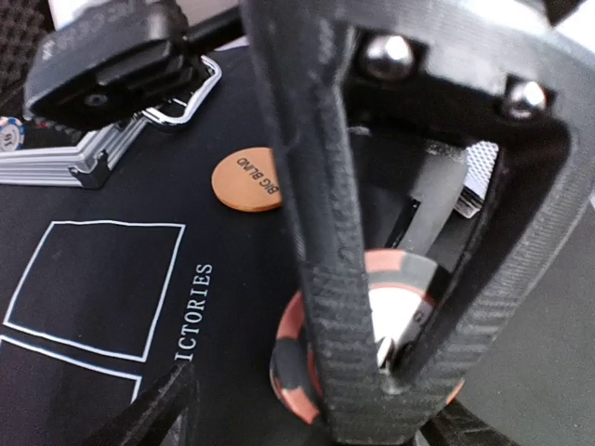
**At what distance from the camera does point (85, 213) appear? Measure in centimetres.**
approx. 16.0 centimetres

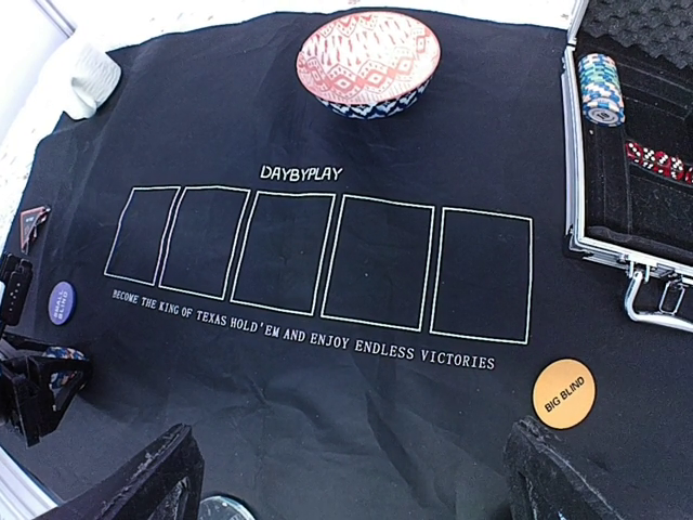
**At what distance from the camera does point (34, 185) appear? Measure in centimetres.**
approx. 38.5 centimetres

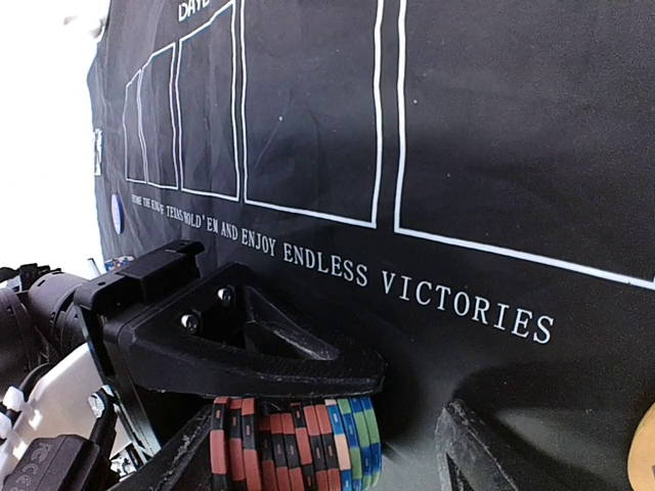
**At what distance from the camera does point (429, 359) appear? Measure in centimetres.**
approx. 9.8 centimetres

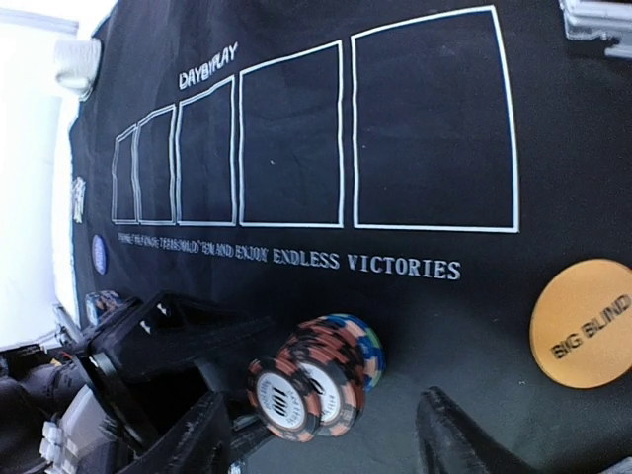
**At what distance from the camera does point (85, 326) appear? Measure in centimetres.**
approx. 47.0 centimetres

